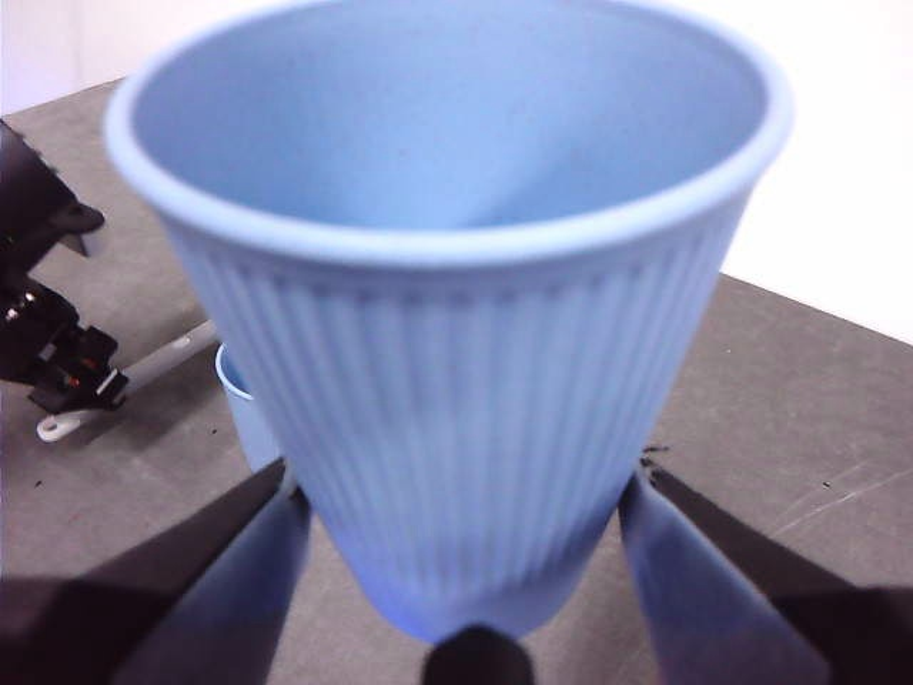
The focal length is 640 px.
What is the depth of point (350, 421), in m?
0.071
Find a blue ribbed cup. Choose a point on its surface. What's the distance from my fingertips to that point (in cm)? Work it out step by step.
Where the fingertips would meet: at (467, 464), depth ≈ 13.4 cm
Blue ribbed cup: at (451, 217), depth ≈ 11.9 cm
Forward = object depth − fingertip depth = 11.9 − 13.4 = -1.5 cm
Right of the fingertips ≈ -0.3 cm
Down from the fingertips ≈ -4.9 cm
Total distance = √(forward² + right² + down²) = √((-1.5)² + (-0.3)² + (-4.9)²) = 5.1 cm
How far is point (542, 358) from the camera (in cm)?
6.2
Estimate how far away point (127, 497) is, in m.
0.460
